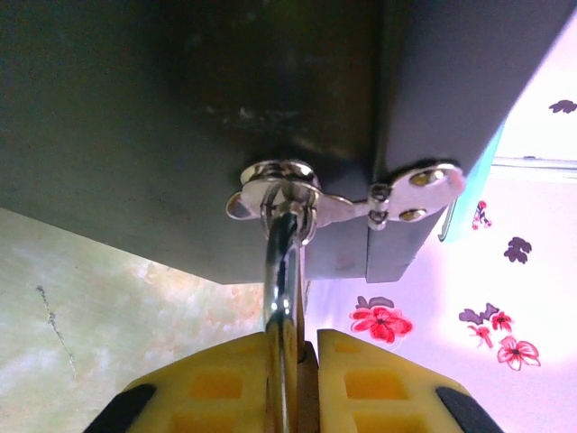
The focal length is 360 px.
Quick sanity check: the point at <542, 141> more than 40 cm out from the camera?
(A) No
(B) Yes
B
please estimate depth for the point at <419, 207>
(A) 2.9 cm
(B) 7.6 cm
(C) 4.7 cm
B
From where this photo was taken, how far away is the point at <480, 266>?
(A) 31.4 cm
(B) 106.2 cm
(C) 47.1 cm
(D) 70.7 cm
D
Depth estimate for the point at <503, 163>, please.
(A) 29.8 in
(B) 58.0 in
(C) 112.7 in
A
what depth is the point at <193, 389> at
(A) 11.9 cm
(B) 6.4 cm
B
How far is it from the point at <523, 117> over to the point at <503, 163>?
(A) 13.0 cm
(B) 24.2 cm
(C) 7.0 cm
A
